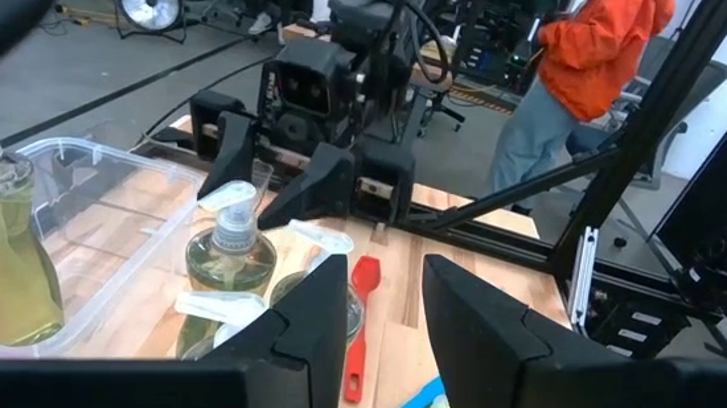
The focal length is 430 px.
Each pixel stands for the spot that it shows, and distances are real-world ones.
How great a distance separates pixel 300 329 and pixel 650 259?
3.104m

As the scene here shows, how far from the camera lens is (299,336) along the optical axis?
64 mm

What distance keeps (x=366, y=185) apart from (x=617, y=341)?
2.224 ft

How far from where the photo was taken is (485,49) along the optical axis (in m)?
2.954

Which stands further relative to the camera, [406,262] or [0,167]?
[406,262]

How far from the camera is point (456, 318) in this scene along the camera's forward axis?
0.082m

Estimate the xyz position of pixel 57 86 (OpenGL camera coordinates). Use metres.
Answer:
(-2.052, 0.789, -2.771)

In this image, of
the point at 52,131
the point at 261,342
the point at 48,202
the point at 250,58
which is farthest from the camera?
the point at 250,58

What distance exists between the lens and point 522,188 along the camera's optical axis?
2.224 feet

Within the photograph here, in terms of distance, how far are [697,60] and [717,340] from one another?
2.234 m

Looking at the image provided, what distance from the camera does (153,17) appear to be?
3567mm

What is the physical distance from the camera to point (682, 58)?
1.811ft

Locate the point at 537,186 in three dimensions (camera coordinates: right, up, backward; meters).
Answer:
(0.268, 0.026, -0.670)

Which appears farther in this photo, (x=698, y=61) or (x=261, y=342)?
(x=698, y=61)

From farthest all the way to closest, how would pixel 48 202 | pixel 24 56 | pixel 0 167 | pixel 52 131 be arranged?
pixel 24 56, pixel 52 131, pixel 48 202, pixel 0 167

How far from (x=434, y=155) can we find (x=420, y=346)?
2.681 meters

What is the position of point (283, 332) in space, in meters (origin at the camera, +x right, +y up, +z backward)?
(-0.012, -0.020, -0.065)

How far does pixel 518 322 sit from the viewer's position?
0.230 feet

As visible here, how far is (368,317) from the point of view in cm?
55.7

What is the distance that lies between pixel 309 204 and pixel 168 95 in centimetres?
316.8

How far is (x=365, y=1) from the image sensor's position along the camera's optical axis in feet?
1.200

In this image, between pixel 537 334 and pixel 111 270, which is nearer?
pixel 537 334

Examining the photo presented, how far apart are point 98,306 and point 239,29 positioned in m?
4.889
